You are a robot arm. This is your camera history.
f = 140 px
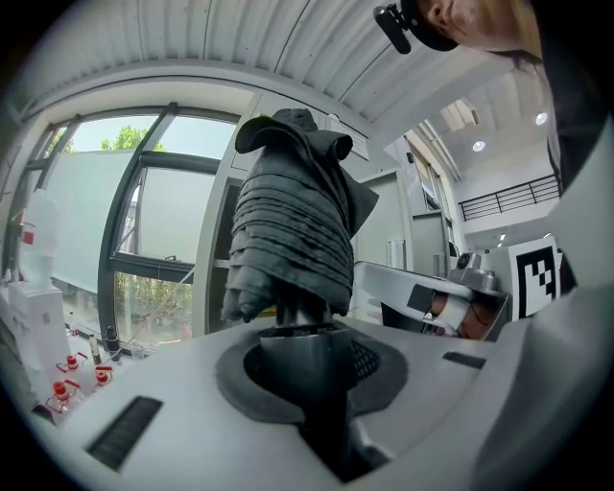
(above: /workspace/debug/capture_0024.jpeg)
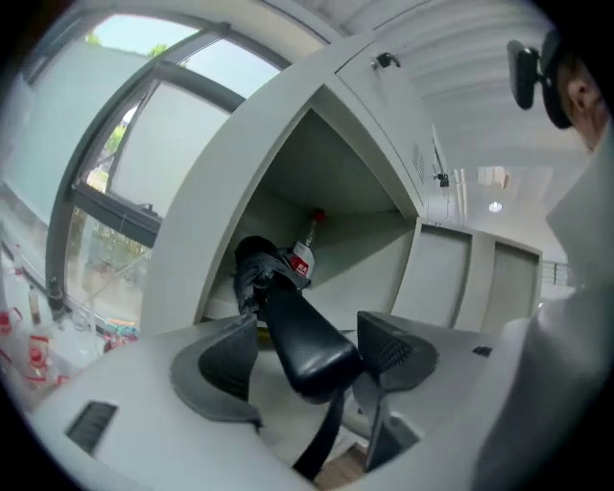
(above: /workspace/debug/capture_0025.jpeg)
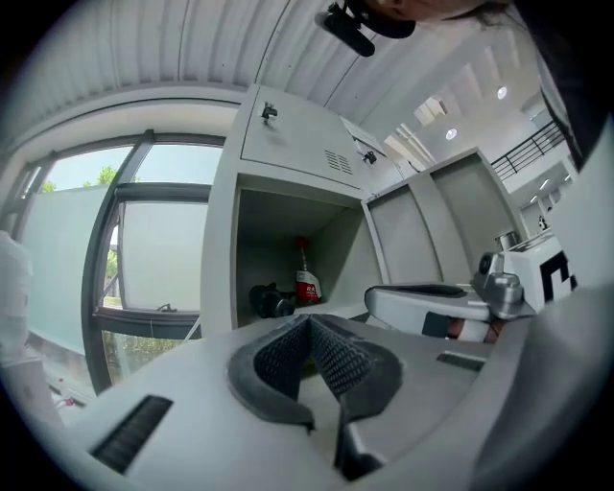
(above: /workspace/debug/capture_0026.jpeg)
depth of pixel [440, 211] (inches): 7.2
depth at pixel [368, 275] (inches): 11.7
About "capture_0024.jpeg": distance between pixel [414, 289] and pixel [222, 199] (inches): 15.7
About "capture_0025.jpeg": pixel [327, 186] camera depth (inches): 11.4
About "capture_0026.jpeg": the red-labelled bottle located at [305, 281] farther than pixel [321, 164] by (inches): 6.7
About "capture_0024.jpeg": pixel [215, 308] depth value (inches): 11.7
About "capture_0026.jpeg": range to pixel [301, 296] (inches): 17.6
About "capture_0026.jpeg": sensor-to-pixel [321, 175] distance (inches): 10.2
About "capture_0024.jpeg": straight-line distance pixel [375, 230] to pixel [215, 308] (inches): 15.9
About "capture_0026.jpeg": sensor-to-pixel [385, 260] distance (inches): 10.1
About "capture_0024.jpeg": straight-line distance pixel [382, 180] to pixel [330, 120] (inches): 19.7
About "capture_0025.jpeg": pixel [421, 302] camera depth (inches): 7.3
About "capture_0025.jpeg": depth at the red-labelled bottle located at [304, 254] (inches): 15.4
